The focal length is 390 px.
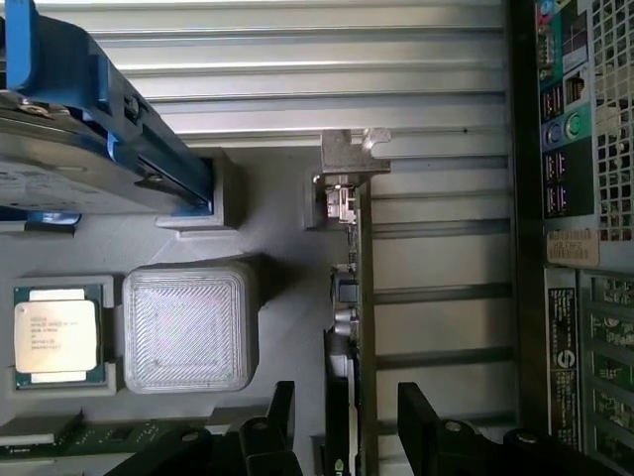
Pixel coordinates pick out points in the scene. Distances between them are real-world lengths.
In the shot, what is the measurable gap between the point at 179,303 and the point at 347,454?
0.106 meters

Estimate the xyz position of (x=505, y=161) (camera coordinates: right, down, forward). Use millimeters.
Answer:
(116, -50, 238)

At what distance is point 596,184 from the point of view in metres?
0.180

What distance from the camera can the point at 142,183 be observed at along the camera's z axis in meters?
0.138

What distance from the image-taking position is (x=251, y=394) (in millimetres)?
225

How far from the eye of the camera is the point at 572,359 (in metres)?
0.218

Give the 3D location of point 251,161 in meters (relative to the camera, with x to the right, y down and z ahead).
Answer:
(-0.038, -0.048, 0.228)

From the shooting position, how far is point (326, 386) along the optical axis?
15.7cm

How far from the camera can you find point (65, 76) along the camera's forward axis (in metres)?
0.070

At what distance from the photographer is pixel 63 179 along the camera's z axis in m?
0.127

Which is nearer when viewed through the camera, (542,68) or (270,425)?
(270,425)

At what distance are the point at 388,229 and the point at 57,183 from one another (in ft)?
0.553

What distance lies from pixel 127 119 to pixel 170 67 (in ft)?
0.515

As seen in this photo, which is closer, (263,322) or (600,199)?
(600,199)

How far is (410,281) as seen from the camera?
236 mm

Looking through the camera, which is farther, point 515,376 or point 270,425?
point 515,376

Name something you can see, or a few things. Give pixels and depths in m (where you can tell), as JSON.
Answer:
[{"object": "square silver chip", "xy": [54, 336], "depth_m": 0.205}, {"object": "clear ribbed square block", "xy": [188, 326]}, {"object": "drive", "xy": [88, 139], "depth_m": 0.094}, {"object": "gpu", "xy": [365, 259]}, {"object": "narrow silver bracket", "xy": [353, 149], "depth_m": 0.107}]

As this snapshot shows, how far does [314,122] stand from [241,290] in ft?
0.553
